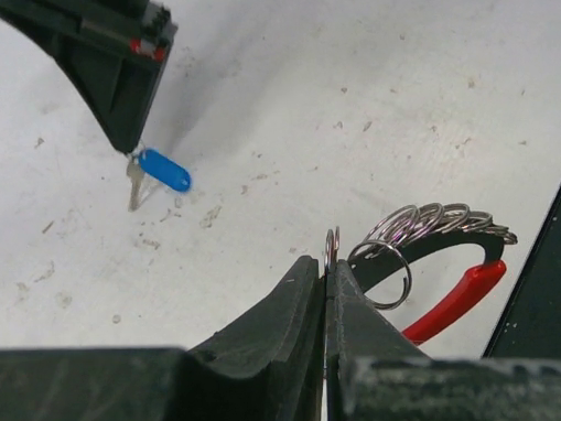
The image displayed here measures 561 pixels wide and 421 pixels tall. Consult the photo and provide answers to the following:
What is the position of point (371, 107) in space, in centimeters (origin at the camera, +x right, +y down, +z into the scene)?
(7.8, -8.8, 39.9)

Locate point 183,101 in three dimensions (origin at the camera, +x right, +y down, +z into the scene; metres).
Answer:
(-0.086, -0.099, 0.448)

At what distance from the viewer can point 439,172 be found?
358 mm

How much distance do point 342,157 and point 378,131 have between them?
3.8 centimetres

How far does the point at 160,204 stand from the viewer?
404mm

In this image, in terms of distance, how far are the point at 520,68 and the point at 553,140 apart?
0.075m

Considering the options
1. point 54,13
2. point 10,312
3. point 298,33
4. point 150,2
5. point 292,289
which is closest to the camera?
point 292,289

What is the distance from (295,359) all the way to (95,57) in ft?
0.982

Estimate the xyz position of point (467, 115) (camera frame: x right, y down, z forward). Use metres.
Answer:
(0.154, -0.078, 0.375)

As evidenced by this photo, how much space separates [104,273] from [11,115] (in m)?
0.210

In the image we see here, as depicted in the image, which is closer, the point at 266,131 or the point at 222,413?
the point at 222,413

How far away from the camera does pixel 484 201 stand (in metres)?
0.341

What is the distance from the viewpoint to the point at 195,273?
36.9cm

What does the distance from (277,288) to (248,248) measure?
0.256 m

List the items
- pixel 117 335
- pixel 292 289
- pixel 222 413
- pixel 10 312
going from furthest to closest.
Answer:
pixel 10 312, pixel 117 335, pixel 292 289, pixel 222 413

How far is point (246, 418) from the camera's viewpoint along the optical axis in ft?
0.163

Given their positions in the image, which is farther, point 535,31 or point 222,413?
point 535,31

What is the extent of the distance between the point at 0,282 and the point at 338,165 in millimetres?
284

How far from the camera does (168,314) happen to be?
36.0 centimetres

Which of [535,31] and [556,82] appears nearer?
[556,82]

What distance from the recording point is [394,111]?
392 millimetres

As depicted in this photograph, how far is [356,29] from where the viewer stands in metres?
0.441

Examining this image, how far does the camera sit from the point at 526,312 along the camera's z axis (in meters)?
0.300
